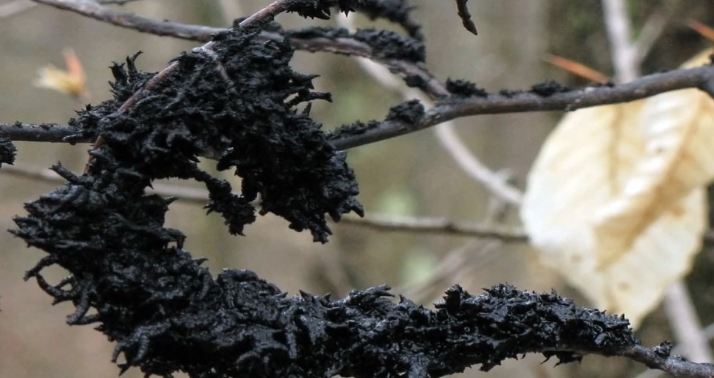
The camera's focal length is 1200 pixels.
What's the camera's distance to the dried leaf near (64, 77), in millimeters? 296 millimeters
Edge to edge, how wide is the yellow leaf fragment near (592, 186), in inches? 2.0 inches
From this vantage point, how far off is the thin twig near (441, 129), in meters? 0.386 meters
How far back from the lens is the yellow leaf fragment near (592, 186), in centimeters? 28.8 centimeters
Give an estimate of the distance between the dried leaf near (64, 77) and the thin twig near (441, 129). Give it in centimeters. 13.4 centimeters
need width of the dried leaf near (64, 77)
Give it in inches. 0.5 inches
